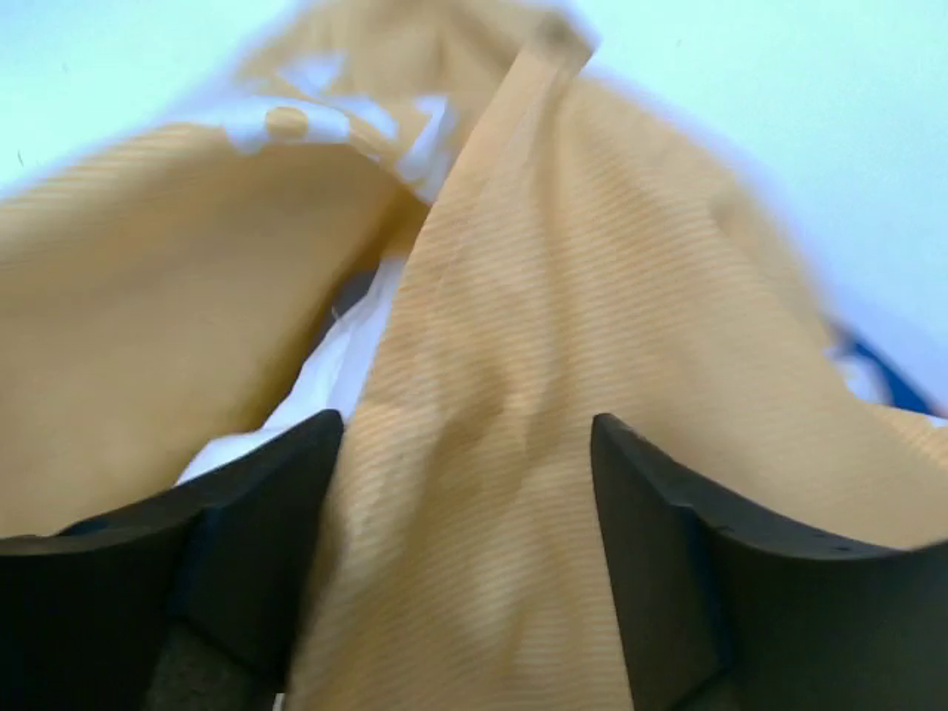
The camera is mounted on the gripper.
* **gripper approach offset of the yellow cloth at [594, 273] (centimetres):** 3.6
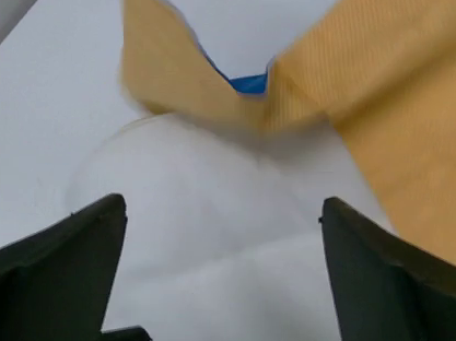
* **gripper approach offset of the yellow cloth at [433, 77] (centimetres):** 18.1
